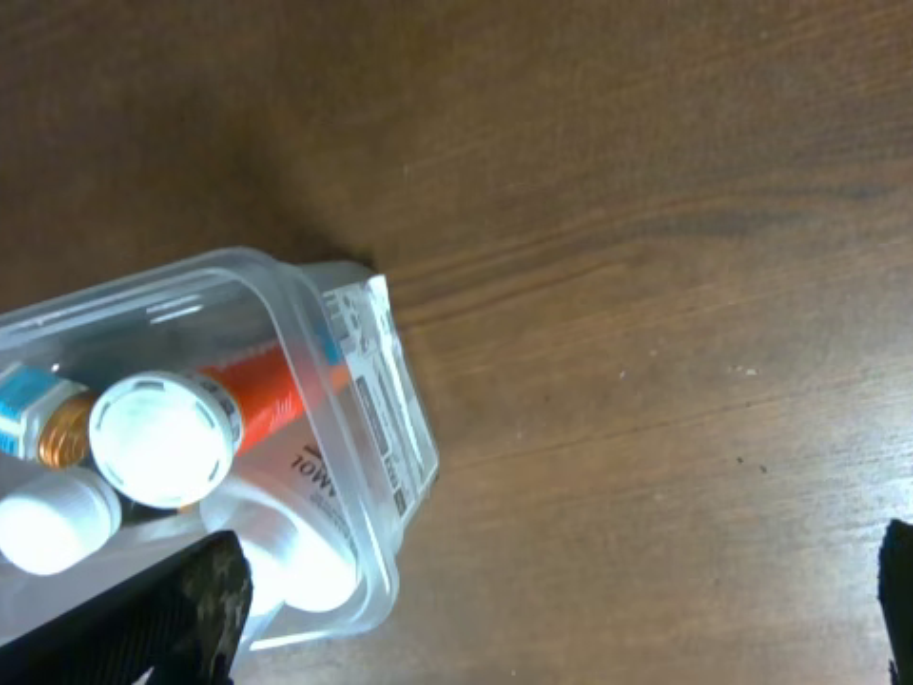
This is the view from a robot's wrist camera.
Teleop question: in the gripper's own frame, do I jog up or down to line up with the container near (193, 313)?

Down

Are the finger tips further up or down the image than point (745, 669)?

Up

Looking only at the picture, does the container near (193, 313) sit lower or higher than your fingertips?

Higher

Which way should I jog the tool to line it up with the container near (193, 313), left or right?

Left

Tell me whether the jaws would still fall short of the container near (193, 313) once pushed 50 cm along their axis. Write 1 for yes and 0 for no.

0

